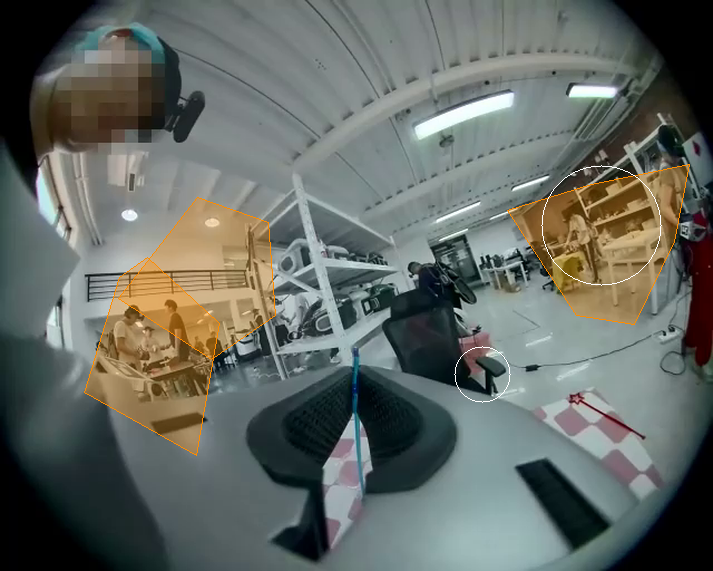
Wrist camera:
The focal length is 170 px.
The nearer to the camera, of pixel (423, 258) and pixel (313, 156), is pixel (313, 156).
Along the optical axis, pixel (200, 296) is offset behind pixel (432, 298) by 10.9 ft.
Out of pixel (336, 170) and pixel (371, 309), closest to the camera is pixel (371, 309).
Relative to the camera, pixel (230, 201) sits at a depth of 13.7 ft.
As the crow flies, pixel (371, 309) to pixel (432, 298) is 2.1 ft.
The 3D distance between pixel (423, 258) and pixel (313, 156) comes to 14.4 ft.
